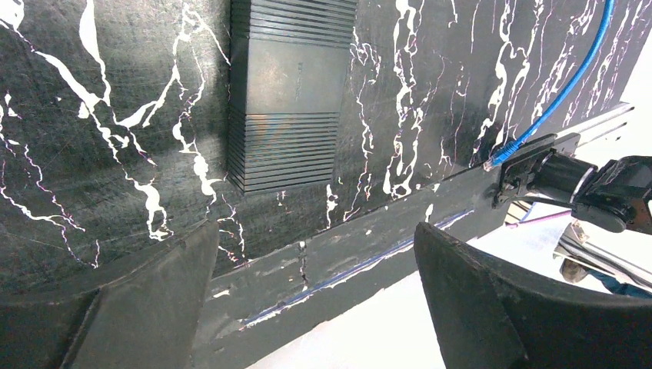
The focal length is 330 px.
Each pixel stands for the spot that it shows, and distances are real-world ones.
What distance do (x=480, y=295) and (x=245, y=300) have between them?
229 mm

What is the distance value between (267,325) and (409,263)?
186mm

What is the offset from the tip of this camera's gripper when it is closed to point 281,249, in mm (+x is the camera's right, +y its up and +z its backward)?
(-29, -34, -128)

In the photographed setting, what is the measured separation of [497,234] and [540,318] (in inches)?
20.01

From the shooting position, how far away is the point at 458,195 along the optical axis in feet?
1.313

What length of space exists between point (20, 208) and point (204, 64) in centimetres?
11.8

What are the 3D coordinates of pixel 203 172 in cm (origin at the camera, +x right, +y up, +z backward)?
(-7.4, 1.0, -21.0)

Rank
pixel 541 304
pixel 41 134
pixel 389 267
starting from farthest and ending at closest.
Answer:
pixel 389 267 > pixel 41 134 > pixel 541 304

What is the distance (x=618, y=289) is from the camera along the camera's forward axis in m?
1.274

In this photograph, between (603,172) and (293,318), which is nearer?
(293,318)

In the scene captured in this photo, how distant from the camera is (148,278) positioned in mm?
90

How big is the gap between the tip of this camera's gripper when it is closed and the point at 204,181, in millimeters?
98

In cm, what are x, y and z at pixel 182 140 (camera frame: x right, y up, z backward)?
(-8.1, 2.8, -19.4)

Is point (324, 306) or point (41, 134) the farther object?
point (324, 306)

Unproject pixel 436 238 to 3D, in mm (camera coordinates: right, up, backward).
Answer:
(43, -19, -122)

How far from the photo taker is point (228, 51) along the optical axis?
0.187 metres

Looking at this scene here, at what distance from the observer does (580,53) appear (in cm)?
41.5

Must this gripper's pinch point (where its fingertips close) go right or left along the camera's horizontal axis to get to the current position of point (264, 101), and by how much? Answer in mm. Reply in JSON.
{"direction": "left", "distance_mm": 29}

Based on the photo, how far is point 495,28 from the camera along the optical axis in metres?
0.304

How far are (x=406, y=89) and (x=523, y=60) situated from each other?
173mm

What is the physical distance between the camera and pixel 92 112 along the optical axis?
6.46 inches

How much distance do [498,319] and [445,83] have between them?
0.263 m

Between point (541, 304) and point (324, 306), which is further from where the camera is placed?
point (324, 306)

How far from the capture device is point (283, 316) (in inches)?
12.34

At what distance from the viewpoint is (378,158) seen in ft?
0.961

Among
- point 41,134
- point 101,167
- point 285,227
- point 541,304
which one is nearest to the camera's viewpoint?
point 541,304

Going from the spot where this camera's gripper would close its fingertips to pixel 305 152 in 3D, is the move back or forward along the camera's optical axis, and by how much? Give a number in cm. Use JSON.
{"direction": "forward", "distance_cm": 6.4}
